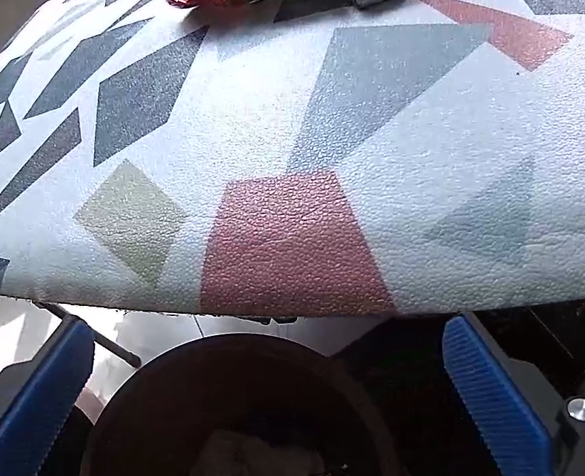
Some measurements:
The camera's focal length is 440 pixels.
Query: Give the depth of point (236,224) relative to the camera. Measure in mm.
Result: 202
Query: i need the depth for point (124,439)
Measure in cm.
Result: 34.1
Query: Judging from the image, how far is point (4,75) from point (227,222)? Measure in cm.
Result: 51.6
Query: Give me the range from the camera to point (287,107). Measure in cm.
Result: 24.0
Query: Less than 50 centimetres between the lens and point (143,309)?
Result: yes
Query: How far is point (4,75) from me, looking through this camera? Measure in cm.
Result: 48.8
